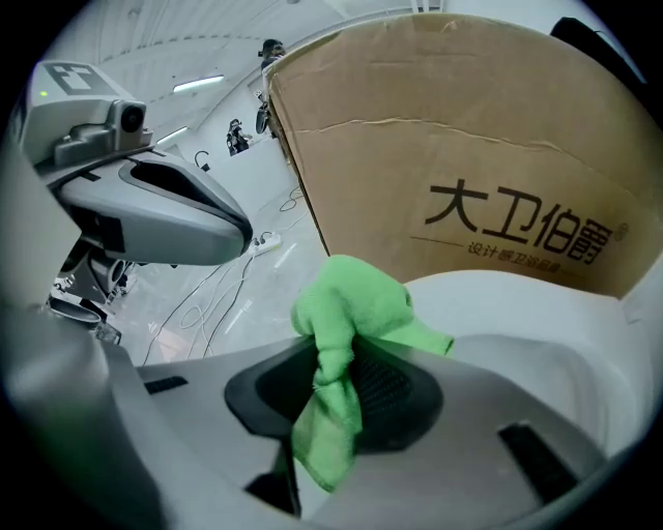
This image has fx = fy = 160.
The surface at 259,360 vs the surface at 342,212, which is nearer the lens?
I'd say the surface at 259,360.
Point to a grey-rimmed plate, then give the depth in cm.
I'd need a view that shows the grey-rimmed plate, and this one doesn't.
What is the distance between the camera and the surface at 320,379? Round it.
It's about 9 centimetres away.
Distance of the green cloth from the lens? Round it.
About 10 centimetres from the camera.
